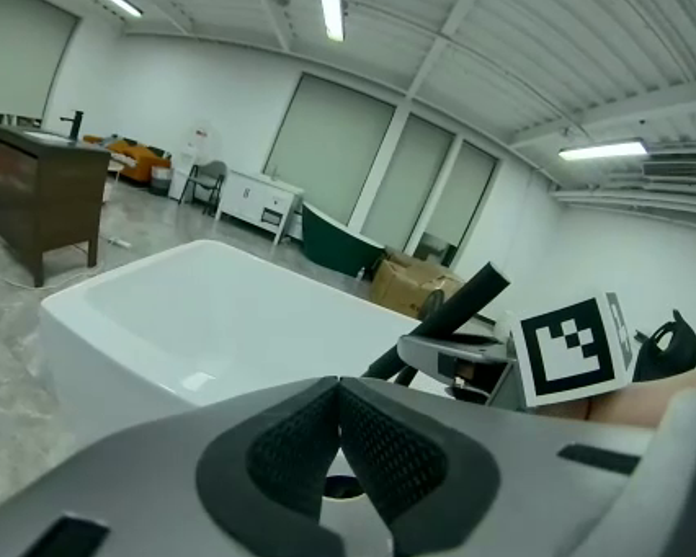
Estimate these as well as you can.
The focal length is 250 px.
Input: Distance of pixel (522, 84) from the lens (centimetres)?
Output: Approximately 174.8 cm.
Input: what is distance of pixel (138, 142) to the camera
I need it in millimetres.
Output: That's 3206 mm.
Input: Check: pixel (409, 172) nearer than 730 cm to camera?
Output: yes
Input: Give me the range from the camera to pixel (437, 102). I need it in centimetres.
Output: Pixel (437, 102) sits about 296.7 cm away.
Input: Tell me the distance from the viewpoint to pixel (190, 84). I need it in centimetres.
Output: Maybe 295.4 cm.
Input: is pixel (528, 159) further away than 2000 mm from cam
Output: yes
